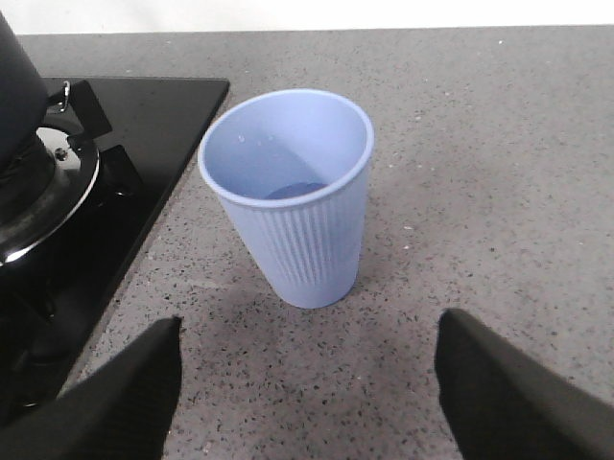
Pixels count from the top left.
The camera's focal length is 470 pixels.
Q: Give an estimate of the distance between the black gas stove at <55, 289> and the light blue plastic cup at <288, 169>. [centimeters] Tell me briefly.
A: About 17.8 centimetres, straight-line.
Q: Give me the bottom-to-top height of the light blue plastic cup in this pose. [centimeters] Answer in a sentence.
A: Its top is 10.6 centimetres up.
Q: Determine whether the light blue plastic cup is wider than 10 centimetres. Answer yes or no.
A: no
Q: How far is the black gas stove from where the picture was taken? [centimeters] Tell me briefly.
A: Around 30.8 centimetres.
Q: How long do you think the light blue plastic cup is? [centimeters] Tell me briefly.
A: About 10.6 centimetres, I think.
